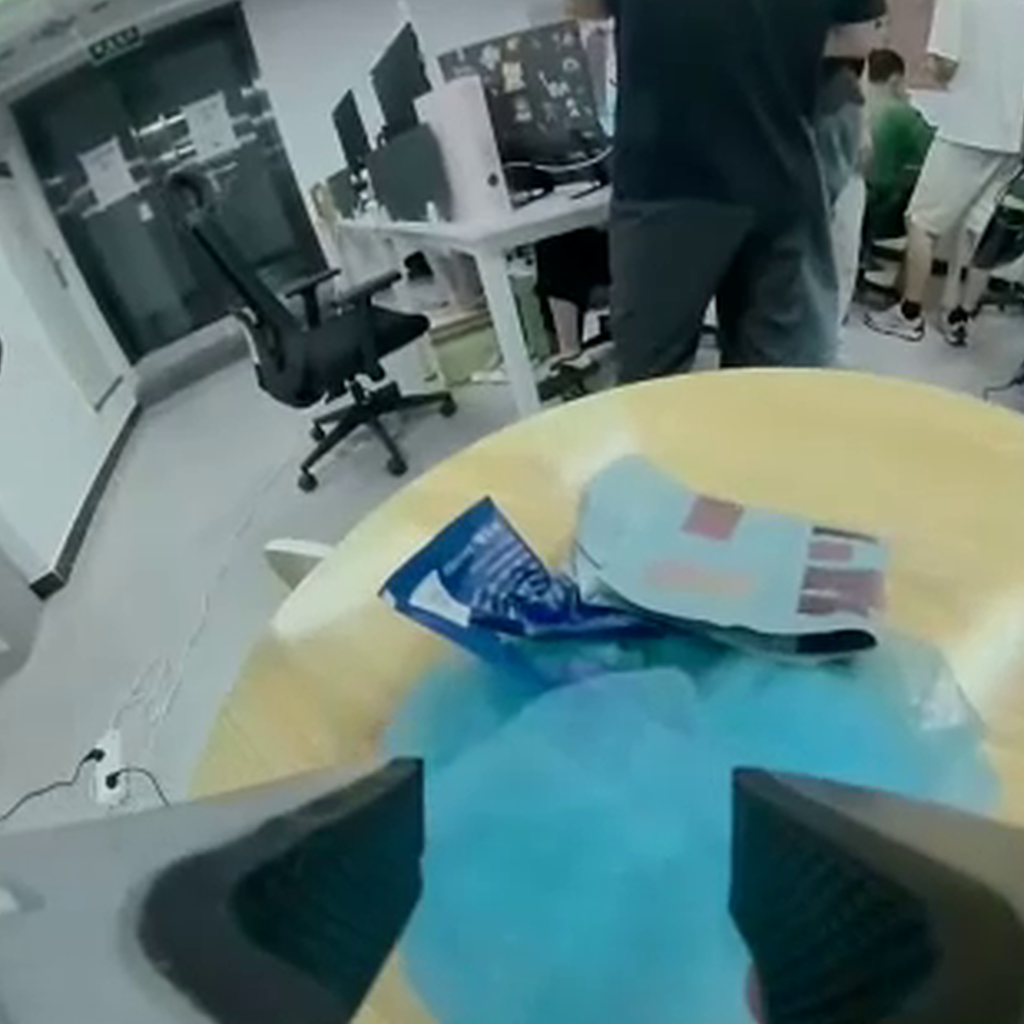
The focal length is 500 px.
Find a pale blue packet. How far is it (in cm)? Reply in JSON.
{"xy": [737, 558], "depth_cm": 24.4}
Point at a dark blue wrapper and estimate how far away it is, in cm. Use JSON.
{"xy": [482, 584], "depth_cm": 20.5}
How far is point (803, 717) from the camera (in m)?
0.18
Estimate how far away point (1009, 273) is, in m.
2.13
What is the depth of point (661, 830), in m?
0.16
